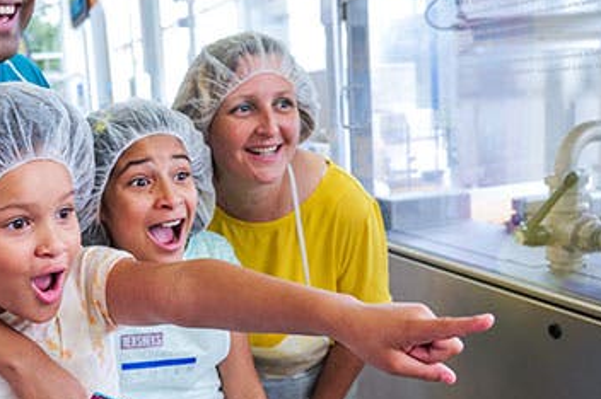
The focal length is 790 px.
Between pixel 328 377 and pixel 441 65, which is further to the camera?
pixel 441 65

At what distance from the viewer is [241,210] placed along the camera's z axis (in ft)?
4.73

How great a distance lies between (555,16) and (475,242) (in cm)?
57

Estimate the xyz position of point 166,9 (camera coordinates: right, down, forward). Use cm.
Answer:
(-93, -131, 546)

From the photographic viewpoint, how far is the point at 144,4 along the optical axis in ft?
18.9

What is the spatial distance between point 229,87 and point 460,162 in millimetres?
948

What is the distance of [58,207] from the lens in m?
0.93

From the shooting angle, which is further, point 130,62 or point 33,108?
point 130,62

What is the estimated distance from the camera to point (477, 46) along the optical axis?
206 centimetres

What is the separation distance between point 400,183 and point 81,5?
15.2 ft

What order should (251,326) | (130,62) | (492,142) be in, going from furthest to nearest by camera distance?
(130,62) > (492,142) > (251,326)

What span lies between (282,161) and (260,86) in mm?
146

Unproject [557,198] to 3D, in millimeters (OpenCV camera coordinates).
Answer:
(548, 0, 1769)

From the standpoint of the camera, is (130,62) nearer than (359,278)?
No

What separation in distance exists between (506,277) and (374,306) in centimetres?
103

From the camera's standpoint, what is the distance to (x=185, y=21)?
187 inches

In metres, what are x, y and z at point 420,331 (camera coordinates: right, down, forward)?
(0.11, 0.12, 0.71)

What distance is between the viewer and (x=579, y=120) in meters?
1.76

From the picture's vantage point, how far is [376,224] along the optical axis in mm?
1440

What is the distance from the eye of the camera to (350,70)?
2227 mm

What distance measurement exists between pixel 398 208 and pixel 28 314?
1.49 meters

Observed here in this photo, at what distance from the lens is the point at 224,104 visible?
141 centimetres

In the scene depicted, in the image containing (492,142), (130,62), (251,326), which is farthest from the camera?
(130,62)
